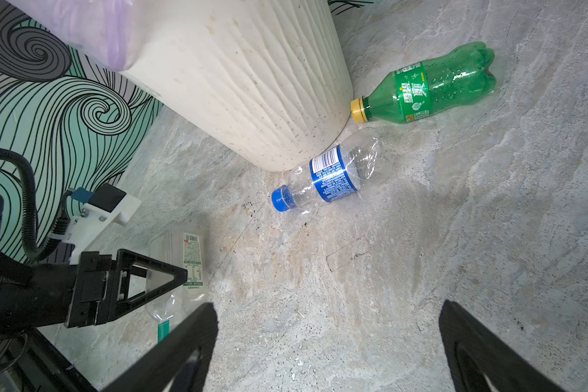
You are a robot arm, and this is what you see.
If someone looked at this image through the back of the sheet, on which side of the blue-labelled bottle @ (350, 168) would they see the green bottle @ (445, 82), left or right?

left

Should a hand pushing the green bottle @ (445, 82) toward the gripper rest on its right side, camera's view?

yes

